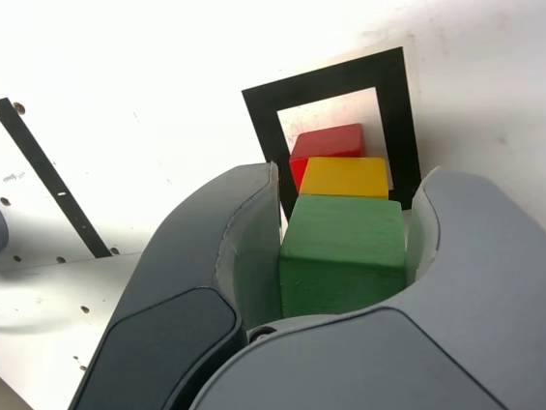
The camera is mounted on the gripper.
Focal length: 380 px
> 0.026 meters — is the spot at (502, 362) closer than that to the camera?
Nope
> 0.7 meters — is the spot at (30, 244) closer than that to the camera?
Yep
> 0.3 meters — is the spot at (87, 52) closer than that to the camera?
Yep
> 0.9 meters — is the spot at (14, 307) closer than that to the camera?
Yep
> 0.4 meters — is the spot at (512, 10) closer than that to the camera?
Yep
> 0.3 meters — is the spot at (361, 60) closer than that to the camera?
Yep
